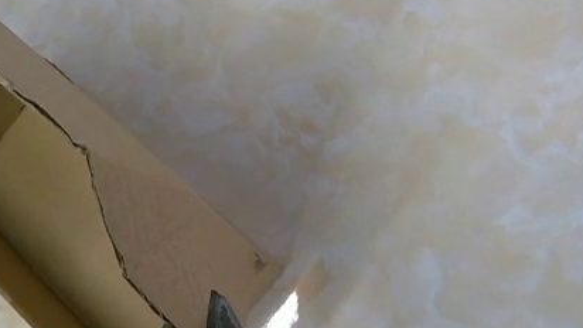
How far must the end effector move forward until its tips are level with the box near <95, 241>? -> Approximately 10.7 cm
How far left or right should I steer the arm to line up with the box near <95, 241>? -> Left: 6.2 cm
